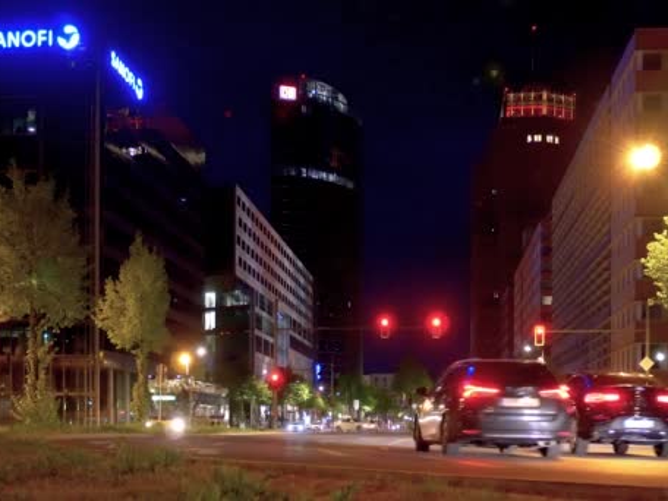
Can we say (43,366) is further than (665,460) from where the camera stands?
Yes

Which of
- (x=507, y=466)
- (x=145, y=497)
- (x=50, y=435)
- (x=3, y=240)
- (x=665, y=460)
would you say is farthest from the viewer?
(x=3, y=240)

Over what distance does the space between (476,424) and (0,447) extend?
789 cm

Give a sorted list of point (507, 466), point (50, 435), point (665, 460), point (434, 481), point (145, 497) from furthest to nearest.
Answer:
point (50, 435)
point (665, 460)
point (507, 466)
point (434, 481)
point (145, 497)

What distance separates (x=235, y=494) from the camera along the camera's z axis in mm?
9348

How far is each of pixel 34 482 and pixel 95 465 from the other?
54.9 inches

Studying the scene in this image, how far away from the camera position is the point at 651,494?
10.7 meters

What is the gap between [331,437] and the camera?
32.7 m

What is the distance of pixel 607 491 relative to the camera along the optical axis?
35.8ft

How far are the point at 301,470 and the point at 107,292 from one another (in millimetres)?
43295

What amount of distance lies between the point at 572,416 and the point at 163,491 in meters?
10.4

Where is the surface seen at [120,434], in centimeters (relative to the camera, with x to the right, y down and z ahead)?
(-742, 640, 3835)

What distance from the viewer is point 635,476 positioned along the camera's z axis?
13.8 metres

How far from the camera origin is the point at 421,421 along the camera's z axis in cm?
2135

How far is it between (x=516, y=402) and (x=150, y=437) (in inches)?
592

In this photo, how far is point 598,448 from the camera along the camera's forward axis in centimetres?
2647

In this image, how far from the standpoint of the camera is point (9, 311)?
4111 cm

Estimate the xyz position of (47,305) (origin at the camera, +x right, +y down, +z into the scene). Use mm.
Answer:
(-10806, 2074, 41664)

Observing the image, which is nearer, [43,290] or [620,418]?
[620,418]

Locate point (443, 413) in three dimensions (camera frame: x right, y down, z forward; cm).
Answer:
(196, 294, 1964)

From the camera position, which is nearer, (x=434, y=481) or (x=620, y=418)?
(x=434, y=481)

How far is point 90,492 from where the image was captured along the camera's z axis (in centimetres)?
1023

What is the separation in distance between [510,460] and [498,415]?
93cm
